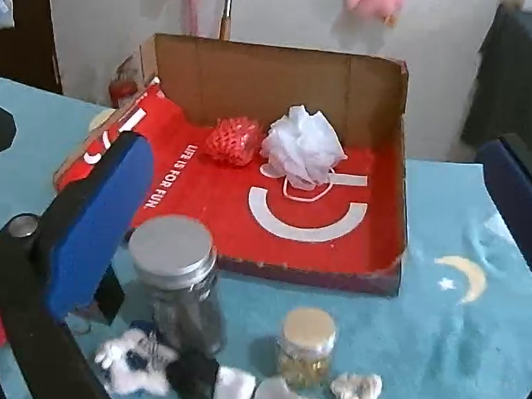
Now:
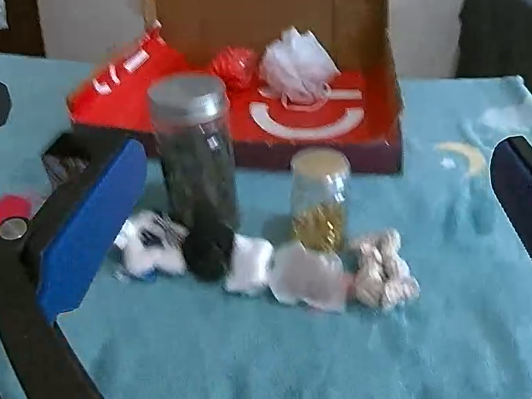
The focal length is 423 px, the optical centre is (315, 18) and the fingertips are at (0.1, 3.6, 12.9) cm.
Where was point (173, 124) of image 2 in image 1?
[162, 286]
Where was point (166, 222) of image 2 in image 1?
[152, 344]
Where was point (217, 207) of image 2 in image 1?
[203, 331]
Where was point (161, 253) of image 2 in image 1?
[146, 378]
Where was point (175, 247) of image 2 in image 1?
[160, 372]
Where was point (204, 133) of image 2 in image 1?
[192, 291]
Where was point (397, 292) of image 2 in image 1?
out of view
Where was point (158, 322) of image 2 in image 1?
out of view
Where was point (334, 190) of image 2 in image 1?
[321, 355]
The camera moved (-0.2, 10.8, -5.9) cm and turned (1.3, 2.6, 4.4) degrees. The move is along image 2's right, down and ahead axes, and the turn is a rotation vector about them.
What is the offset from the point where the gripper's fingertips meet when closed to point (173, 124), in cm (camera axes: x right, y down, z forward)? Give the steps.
Match in image 1: (162, 286)
Lens distortion: too large to triangulate
Depth by eye ≈ 26.2 cm
Right of the camera ≈ -9.4 cm
Down from the camera ≈ 7.0 cm
From the fingertips = (right, down, depth) - fingertips = (-9.4, 7.0, 26.2) - (0.1, 3.6, 12.9) = (-9.5, 3.4, 13.3) cm
If I closed now, would that point be between the fingertips? no
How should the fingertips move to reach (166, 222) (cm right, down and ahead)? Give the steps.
Match in image 1: (152, 344)
Lens distortion: too large to triangulate
Depth by eye ≈ 28.0 cm
Right of the camera ≈ -11.3 cm
Down from the camera ≈ 15.5 cm
From the fingertips = (right, down, depth) - fingertips = (-11.3, 15.5, 28.0) - (0.1, 3.6, 12.9) = (-11.4, 11.9, 15.1) cm
If I closed now, would that point be between the fingertips? no
